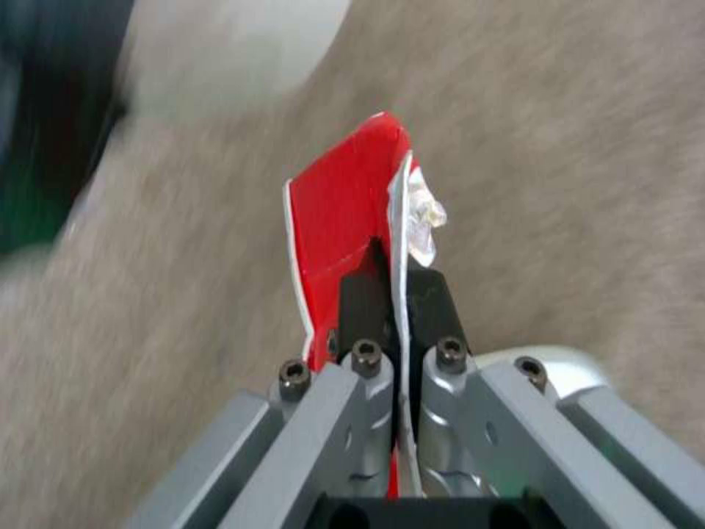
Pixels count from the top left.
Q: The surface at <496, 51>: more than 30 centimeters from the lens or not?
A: Yes.
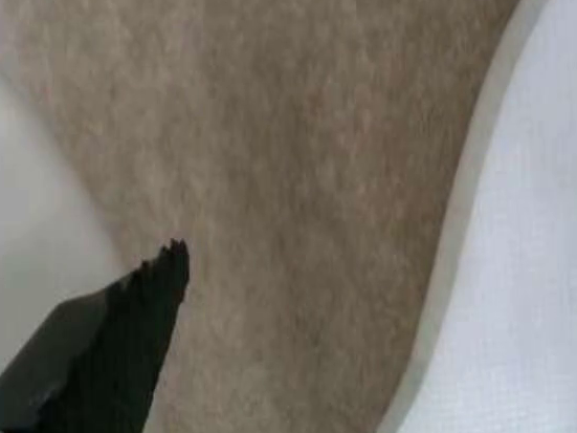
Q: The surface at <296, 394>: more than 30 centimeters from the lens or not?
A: Yes.
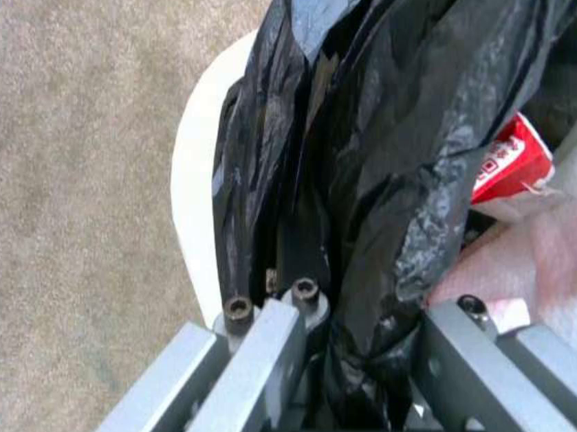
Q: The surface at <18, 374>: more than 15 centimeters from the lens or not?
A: Yes.
